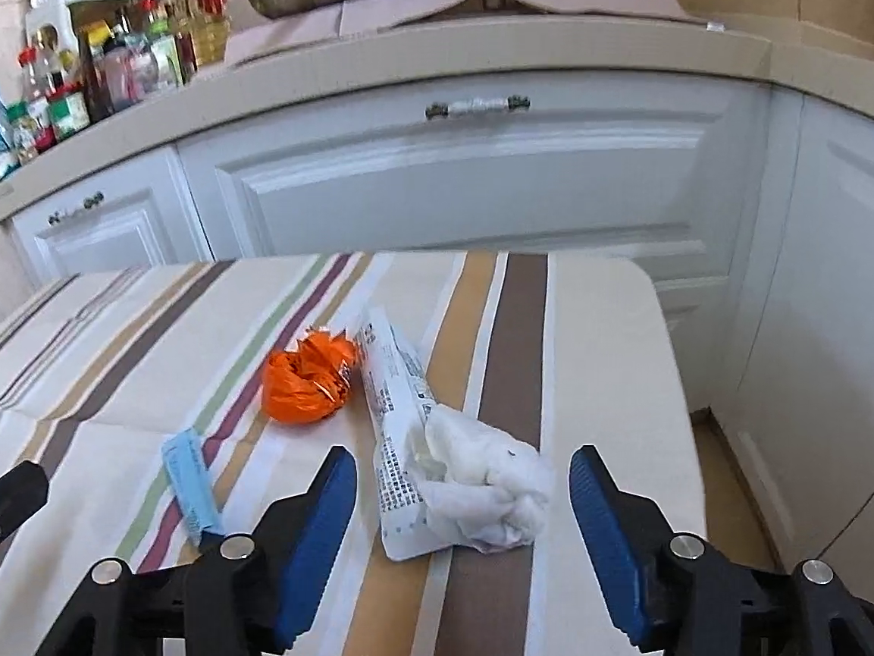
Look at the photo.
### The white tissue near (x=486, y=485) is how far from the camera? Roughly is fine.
15 centimeters from the camera.

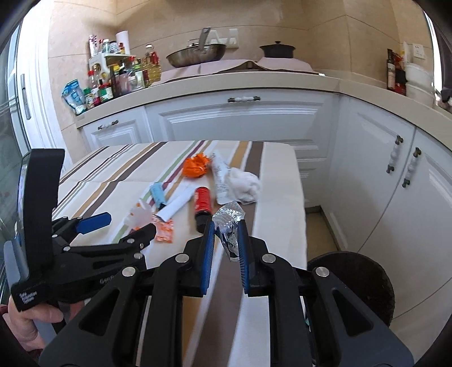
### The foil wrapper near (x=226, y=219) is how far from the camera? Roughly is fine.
14 centimeters from the camera.

